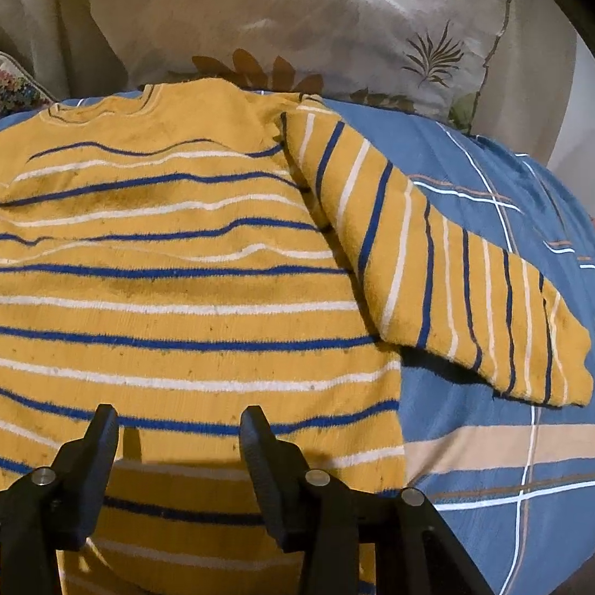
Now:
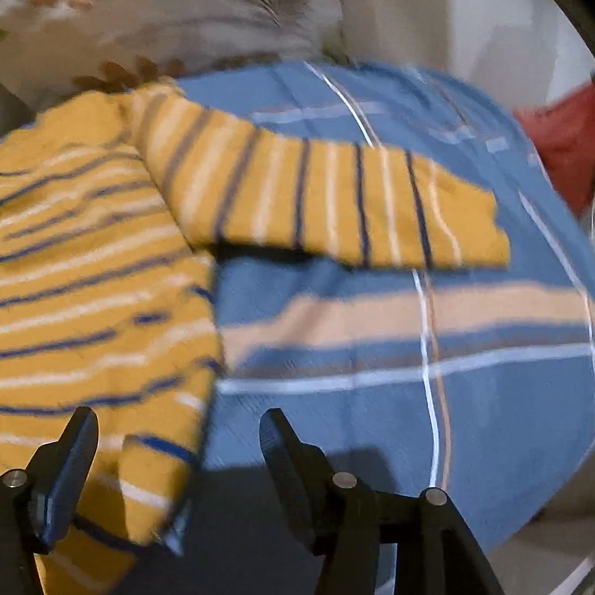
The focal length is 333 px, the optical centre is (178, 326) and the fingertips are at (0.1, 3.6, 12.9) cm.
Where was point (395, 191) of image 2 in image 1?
[533, 319]
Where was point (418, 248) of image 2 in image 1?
[542, 388]
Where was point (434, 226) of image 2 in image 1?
[555, 365]
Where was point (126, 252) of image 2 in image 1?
[298, 320]
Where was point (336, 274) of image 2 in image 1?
[485, 400]
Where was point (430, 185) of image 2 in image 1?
[553, 316]
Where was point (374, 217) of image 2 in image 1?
[517, 346]
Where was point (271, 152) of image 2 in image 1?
[443, 238]
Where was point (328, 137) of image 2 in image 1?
[480, 232]
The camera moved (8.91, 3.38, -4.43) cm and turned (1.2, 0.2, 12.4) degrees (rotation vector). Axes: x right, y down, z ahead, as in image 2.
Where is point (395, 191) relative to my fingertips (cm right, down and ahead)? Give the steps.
Same point in image 1: (533, 319)
Lens distortion: too large to triangulate
Depth: about 16.8 cm
Right of the camera: about 14.0 cm
Down from the camera: about -8.7 cm
Offset = (right, down, depth) - fingertips = (14.0, -8.7, 16.8) - (0.1, 3.6, 12.9) = (13.9, -12.3, 3.9) cm
Between the fingers? no
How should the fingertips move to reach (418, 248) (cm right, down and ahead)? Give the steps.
Same point in image 1: (542, 388)
Lens distortion: too large to triangulate
Depth: about 14.9 cm
Right of the camera: about 13.6 cm
Down from the camera: about -4.4 cm
Offset = (right, down, depth) - fingertips = (13.6, -4.4, 14.9) - (0.1, 3.6, 12.9) = (13.5, -8.0, 2.0) cm
Between the fingers? no
